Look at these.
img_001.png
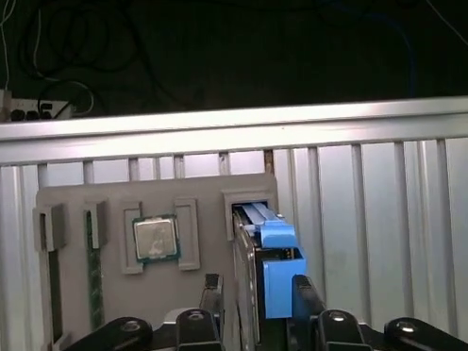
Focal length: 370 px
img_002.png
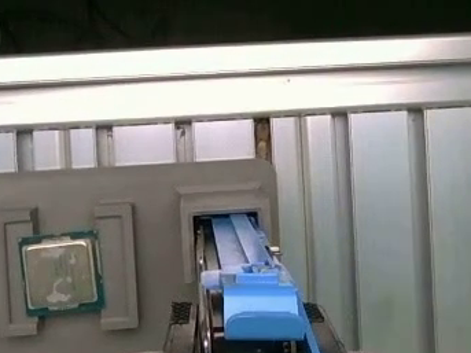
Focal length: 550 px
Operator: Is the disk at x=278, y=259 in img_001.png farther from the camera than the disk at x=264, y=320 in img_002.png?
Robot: yes
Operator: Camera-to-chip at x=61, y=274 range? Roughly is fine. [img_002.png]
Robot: 0.25 m
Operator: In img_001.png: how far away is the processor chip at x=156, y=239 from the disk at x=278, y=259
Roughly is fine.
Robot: 0.16 m
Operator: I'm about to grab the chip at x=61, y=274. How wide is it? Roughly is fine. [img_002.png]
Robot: 0.04 m
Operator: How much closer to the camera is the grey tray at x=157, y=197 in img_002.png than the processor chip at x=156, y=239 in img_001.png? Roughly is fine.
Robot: 0.04 m
